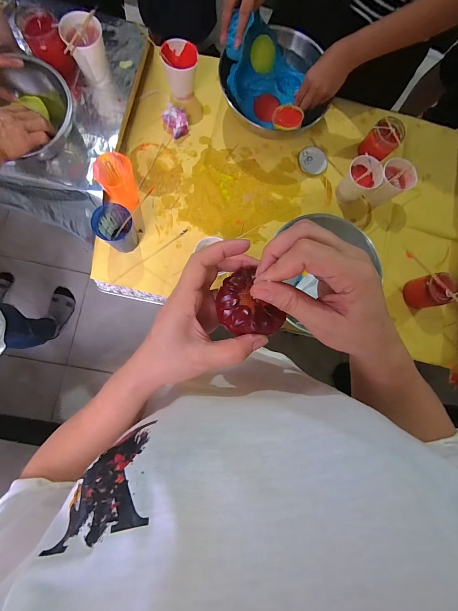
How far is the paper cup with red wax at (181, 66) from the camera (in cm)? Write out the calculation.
Edge pixels: (171, 38), (187, 99)
Physical size ≈ 14.0 cm
Size in the image = √((187 − 171)² + (99 − 38)²) = 63 px
Focal length ≈ 280 px
Depth = focal length × physical size ÷ size in the image = 280 × 14.0 ÷ 63 = 62.2 cm
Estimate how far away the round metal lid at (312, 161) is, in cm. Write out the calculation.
Edge pixels: (312, 146), (312, 176)
Physical size ≈ 7.3 cm
Size in the image = 176 − 146 = 30 px
Depth = focal length × physical size ÷ size in the image = 280 × 7.3 ÷ 30 = 68.1 cm
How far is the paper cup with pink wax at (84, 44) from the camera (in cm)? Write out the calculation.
Edge pixels: (73, 11), (99, 86)
Physical size ≈ 15.6 cm
Size in the image = √((99 − 73)² + (86 − 11)²) = 79 px
Depth = focal length × physical size ÷ size in the image = 280 × 15.6 ÷ 79 = 55.3 cm
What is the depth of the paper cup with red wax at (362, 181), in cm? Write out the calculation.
Edge pixels: (371, 156), (344, 202)
Physical size ≈ 12.3 cm
Size in the image = √((371 − 344)² + (202 − 156)²) = 53 px
Depth = focal length × physical size ÷ size in the image = 280 × 12.3 ÷ 53 = 65.0 cm
